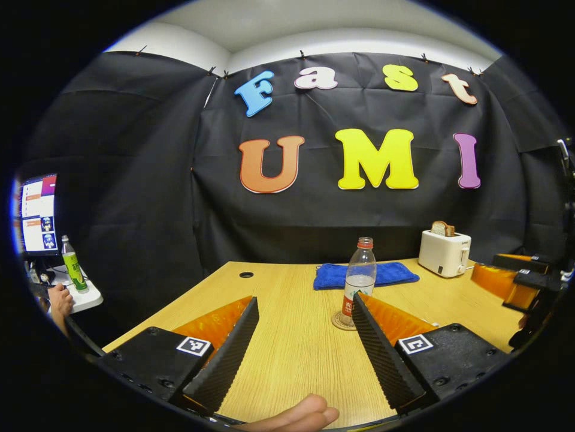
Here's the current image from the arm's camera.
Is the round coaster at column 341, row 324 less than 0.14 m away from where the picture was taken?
Nope
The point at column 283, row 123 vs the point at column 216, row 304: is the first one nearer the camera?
Nope
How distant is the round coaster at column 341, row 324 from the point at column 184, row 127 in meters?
1.103 m
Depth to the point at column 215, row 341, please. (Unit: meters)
0.079 m
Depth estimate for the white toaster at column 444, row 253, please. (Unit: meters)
0.461 m
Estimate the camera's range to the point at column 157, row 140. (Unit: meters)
0.679 m
